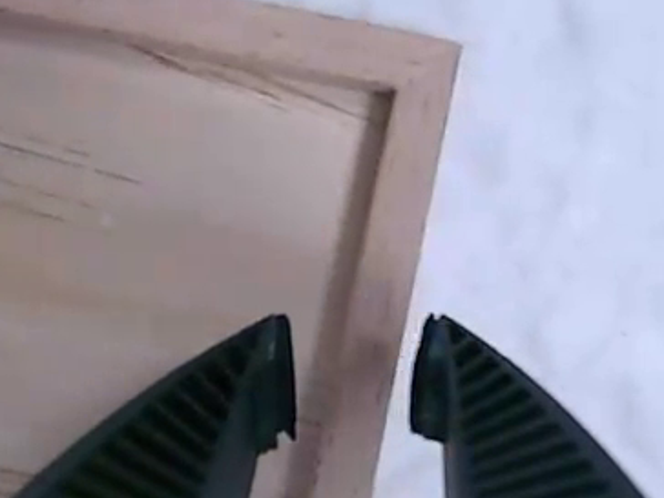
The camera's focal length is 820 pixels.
Guess how far the surface at column 13, row 4 is from the lens. Measure in inches. 5.3
What is the direct line distance between the surface at column 227, row 320 and the surface at column 13, row 4, in inches? 2.4
What's the z-distance of the surface at column 590, row 301 from the camera, in inches? 5.7
Quick one: depth of the surface at column 343, row 383, in inches? 5.5
